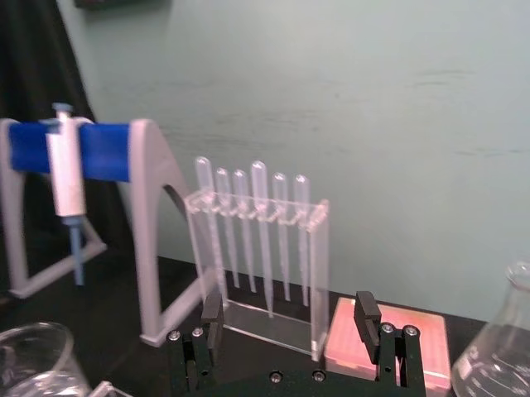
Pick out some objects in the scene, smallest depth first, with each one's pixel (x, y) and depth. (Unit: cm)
1. glass beaker: [496, 363], 28.4 cm
2. glass beaker: [37, 359], 30.6 cm
3. clear plastic pipette: [301, 184], 31.4 cm
4. clear plastic pipette: [279, 181], 32.4 cm
5. clear plastic pipette: [240, 181], 34.9 cm
6. clear plastic pipette: [260, 191], 35.1 cm
7. clear plastic pipette: [223, 183], 35.5 cm
8. clear plastic pipette: [203, 166], 35.7 cm
9. white blue pipette stand: [135, 152], 36.1 cm
10. white blue micropipette: [62, 137], 38.7 cm
11. black curtain: [38, 67], 75.8 cm
12. clear plastic part: [276, 236], 82.8 cm

